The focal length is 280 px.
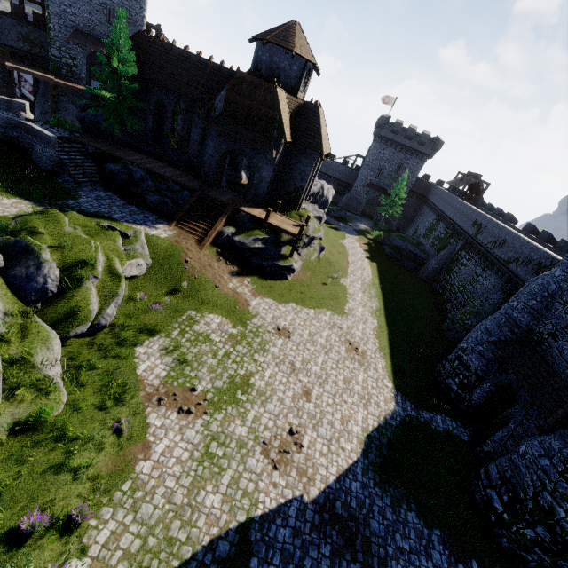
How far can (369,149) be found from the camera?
182 ft

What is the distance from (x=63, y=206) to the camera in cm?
1847

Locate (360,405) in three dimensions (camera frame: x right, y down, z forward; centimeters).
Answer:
(438, 690, 1619)

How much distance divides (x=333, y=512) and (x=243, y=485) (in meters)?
3.73

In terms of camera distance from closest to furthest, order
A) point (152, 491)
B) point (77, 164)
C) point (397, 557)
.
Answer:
1. point (152, 491)
2. point (397, 557)
3. point (77, 164)

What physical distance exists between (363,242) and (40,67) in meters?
48.1

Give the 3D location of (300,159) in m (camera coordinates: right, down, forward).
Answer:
(1.50, -11.42, 26.00)

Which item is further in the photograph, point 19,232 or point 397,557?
point 19,232

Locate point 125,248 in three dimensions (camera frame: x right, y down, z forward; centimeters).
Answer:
(-957, -217, 1716)

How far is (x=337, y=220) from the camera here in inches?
1858

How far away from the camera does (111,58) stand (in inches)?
934

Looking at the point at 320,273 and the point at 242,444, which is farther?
the point at 320,273

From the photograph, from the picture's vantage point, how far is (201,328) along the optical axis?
1661 centimetres

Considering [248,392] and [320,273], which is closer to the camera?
[248,392]

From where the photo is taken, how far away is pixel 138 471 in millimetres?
9992

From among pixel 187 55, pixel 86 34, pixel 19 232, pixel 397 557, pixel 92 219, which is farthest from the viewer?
pixel 86 34

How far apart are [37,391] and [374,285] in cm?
2799

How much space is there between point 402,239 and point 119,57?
38.6 meters

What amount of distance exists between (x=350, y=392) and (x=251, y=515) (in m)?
8.40

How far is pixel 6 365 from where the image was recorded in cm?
1012

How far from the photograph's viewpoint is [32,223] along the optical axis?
14523 millimetres

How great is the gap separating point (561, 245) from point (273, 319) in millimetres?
27307

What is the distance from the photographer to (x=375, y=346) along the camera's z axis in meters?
21.3
